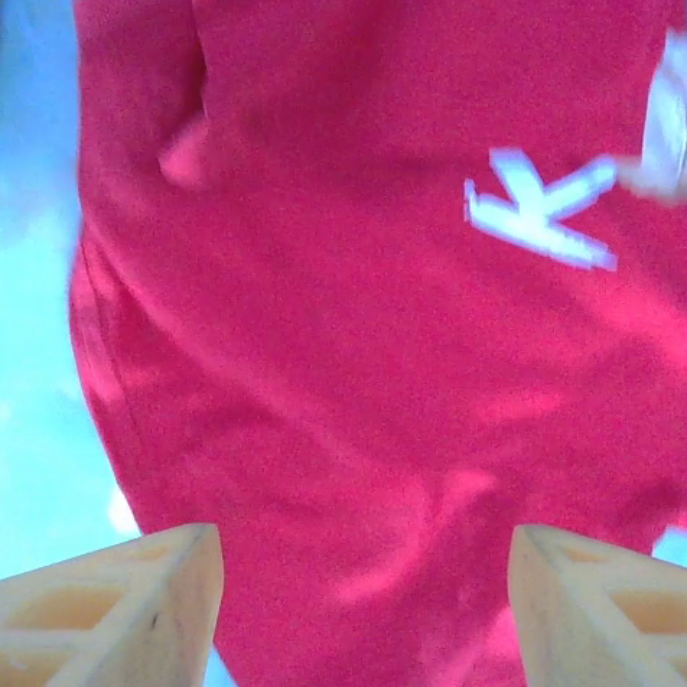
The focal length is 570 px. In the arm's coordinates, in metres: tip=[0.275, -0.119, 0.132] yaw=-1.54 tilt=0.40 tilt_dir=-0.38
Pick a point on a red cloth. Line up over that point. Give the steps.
Red cloth: at (331, 373)
Where the gripper would land: (314, 375)
Error right in the picture ~ 0.006 m
Error up in the picture ~ 0.001 m
Picture right, in the arm's axes = (cos(yaw), sin(yaw)) = (cos(-1.54), sin(-1.54)) = (0.031, -1.000)
Picture up, in the arm's axes = (-sin(yaw), cos(yaw)) = (1.000, 0.031)
Move = error right * picture right + error up * picture up = 0.006 * (0.031, -1.000) + 0.001 * (1.000, 0.031) = (0.001, -0.006) m
New position = tip + move = (0.275, -0.119) + (0.001, -0.006) = (0.276, -0.125) m
Length of the move = sqrt(0.001**2 + (-0.006)**2) = 0.006 m
Lined up before moving (within 0.02 m)? 0.006 < 0.02, so yes
